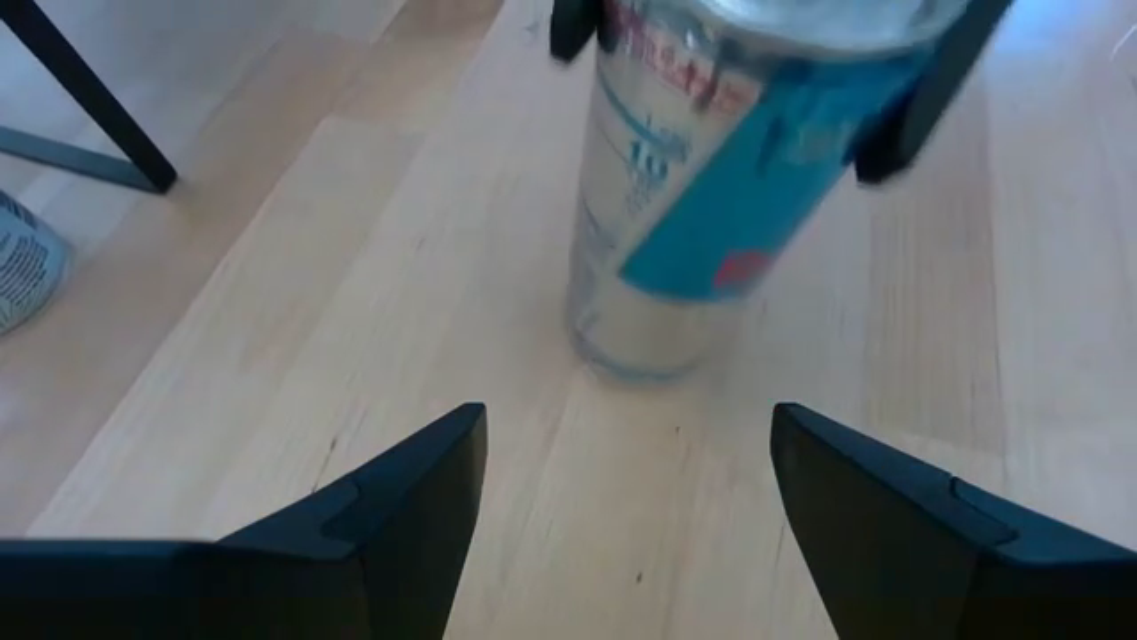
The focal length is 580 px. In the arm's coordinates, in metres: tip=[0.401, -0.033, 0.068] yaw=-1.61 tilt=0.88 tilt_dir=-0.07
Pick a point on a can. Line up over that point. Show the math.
Can: at (743, 88)
Spot straight below the gripper: (599, 513)
Offset right in the image ≈ 0.015 m
Offset up in the image ≈ 0.036 m
Image right, in the arm's axes = (cos(yaw), sin(yaw)) = (cos(-1.61), sin(-1.61)) = (-0.039, -0.999)
Image up, in the arm's axes = (-sin(yaw), cos(yaw)) = (0.999, -0.039)
Move = offset right × image right + offset up × image up = 0.015 × (-0.039, -0.999) + 0.036 × (0.999, -0.039) = (0.035, -0.016) m
New position = tip + move = (0.401, -0.033) + (0.035, -0.016) = (0.436, -0.049) m
Length of the move = √(0.035² + (-0.016)²) = 0.038 m
Lined up before the move (within 0.02 m)? 0.038 ≥ 0.02, so no
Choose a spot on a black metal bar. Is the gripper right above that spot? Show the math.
Black metal bar: at (151, 175)
Spot straight below the gripper: (599, 513)
Offset right in the image ≈ -0.171 m
Offset up in the image ≈ 0.121 m
Image right, in the arm's axes = (cos(yaw), sin(yaw)) = (cos(-1.61), sin(-1.61)) = (-0.039, -0.999)
Image up, in the arm's axes = (-sin(yaw), cos(yaw)) = (0.999, -0.039)
Move = offset right × image right + offset up × image up = -0.171 × (-0.039, -0.999) + 0.121 × (0.999, -0.039) = (0.128, 0.166) m
New position = tip + move = (0.401, -0.033) + (0.128, 0.166) = (0.529, 0.133) m
Length of the move = √(0.128² + 0.166²) = 0.210 m
Lined up (within 0.02 m)? 0.210 ≥ 0.02, so no
